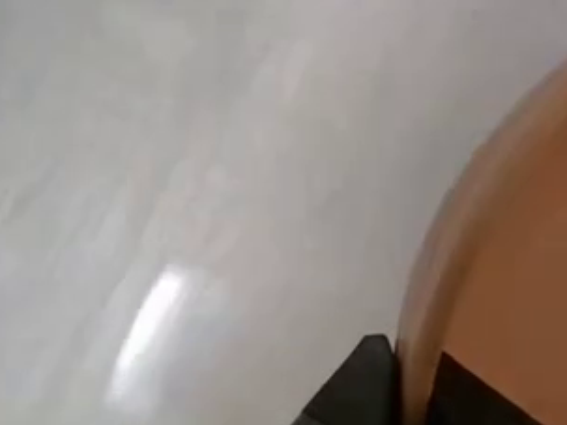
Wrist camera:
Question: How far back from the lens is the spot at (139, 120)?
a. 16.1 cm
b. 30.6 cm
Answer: b. 30.6 cm

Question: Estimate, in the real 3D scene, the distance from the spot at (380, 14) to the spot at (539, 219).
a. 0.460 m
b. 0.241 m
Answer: b. 0.241 m

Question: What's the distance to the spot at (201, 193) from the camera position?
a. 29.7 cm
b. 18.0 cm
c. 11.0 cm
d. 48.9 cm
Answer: a. 29.7 cm

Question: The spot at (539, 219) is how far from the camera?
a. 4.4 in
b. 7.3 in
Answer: a. 4.4 in

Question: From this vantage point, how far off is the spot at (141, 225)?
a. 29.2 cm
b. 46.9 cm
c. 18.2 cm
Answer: a. 29.2 cm

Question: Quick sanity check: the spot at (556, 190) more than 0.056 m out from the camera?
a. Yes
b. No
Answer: a. Yes

